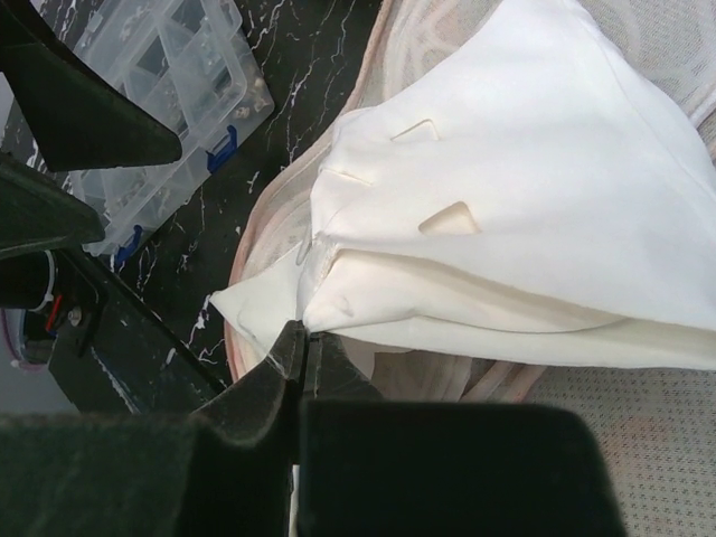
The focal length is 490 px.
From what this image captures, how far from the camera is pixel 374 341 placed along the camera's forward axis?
0.428 feet

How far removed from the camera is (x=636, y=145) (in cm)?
13.8

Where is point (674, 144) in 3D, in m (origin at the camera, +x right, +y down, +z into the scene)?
(0.086, -0.034, 0.135)

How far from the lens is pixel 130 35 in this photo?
0.455m

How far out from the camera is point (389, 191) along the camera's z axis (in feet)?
0.507

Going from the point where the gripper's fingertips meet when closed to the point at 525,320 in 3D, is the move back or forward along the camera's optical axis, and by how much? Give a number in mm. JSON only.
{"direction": "back", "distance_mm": 22}

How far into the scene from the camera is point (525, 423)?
0.034 metres

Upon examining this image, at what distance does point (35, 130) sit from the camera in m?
0.236

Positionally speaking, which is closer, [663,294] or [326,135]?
[663,294]

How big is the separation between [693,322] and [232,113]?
27.6 centimetres

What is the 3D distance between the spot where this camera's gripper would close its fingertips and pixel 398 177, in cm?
5.7

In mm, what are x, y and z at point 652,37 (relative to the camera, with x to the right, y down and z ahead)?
(122, -96, 206)

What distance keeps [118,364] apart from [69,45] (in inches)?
15.09

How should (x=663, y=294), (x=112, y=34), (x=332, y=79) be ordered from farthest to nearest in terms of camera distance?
1. (x=112, y=34)
2. (x=332, y=79)
3. (x=663, y=294)

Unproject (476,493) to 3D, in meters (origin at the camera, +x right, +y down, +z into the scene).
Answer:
(0.007, 0.014, 0.030)

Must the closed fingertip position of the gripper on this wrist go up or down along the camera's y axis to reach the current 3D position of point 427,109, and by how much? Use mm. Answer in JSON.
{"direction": "up", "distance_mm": 77}

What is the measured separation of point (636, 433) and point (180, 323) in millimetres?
297

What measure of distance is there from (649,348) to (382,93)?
192 mm

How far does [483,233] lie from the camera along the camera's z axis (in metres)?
0.133

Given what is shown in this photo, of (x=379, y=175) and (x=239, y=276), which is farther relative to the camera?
(x=239, y=276)

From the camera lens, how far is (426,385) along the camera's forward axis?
207 mm

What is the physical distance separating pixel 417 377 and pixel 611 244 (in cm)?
10.5

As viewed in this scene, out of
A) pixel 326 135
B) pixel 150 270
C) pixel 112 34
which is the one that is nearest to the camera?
pixel 326 135

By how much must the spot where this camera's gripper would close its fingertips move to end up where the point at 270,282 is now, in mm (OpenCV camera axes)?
(-31, -12, 103)

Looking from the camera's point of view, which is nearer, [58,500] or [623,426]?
[58,500]

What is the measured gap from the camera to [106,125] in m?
0.233

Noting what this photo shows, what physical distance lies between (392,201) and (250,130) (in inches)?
8.54
